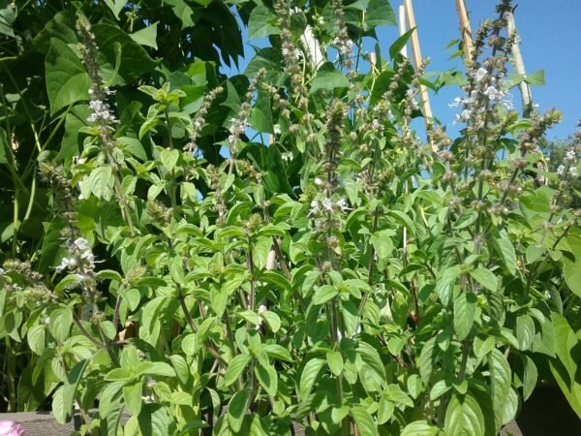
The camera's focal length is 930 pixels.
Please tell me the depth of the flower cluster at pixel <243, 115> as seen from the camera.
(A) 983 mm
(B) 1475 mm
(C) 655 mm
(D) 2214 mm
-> B
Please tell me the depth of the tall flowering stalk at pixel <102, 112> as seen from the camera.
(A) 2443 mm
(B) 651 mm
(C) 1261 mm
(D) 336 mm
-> C
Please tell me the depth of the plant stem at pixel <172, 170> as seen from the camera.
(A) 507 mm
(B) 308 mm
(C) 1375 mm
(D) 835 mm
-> C
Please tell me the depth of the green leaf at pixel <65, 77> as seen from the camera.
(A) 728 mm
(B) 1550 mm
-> B
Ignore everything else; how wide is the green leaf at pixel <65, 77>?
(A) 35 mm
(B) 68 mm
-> B
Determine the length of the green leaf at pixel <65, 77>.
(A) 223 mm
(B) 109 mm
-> B
